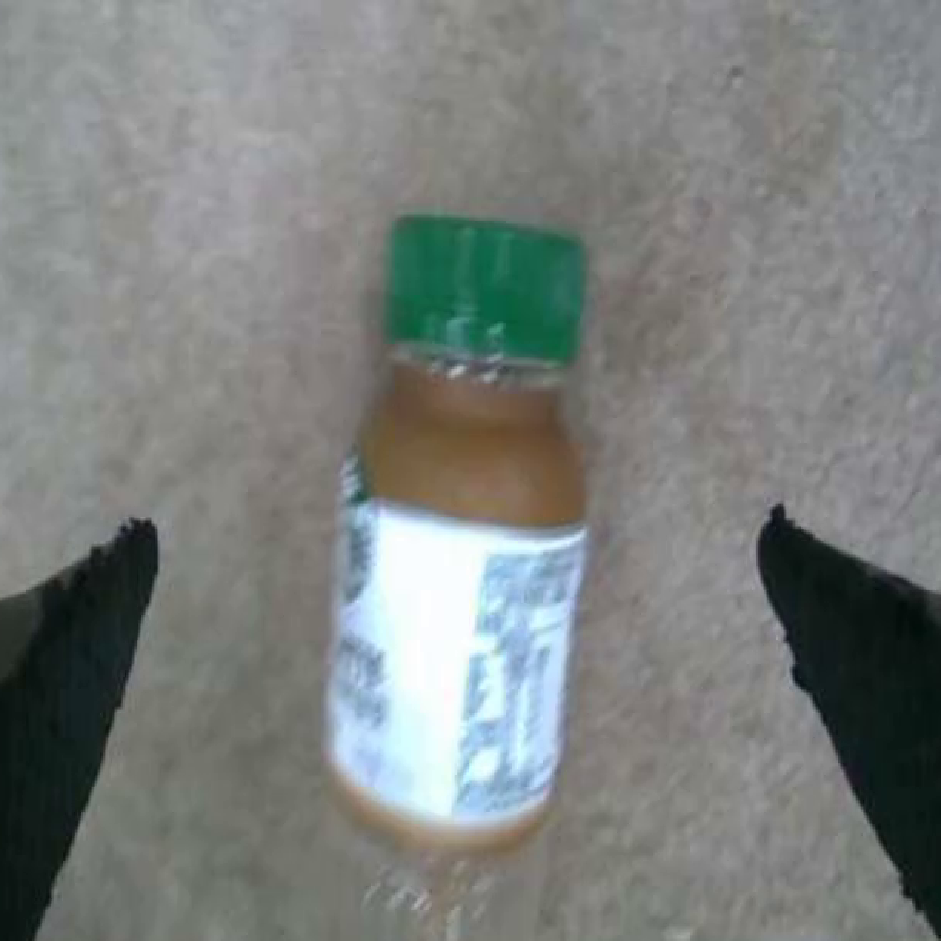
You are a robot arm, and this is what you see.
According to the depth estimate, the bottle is 13.8 cm from the camera.
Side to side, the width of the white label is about 4.7 cm.
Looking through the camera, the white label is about 14.0 cm away.
